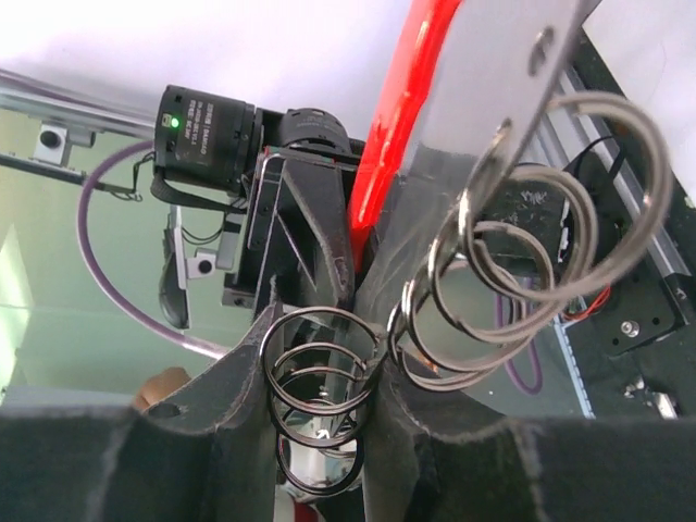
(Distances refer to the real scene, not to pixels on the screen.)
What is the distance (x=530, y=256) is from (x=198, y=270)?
15.62 inches

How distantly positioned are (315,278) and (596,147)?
0.420 meters

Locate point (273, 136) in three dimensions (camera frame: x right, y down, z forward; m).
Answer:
(-0.047, -0.077, 0.289)

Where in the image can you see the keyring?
[516, 249]

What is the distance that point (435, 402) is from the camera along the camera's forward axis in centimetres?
7.6

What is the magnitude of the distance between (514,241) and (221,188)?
232mm

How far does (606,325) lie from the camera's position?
1.399ft

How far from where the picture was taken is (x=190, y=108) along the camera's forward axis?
0.840ft

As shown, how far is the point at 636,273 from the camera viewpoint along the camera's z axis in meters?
0.408

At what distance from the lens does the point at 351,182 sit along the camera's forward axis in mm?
193

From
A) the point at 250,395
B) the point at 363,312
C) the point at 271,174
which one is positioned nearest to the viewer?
the point at 250,395

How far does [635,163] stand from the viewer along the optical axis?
43.9 cm

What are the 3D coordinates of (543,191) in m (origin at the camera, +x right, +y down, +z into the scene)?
(0.153, -0.054, 0.375)

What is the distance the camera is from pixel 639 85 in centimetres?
45.0

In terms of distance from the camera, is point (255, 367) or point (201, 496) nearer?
point (201, 496)

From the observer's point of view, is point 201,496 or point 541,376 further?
point 541,376

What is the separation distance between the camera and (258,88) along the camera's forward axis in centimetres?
63.7

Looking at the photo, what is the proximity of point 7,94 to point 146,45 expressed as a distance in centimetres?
19.9
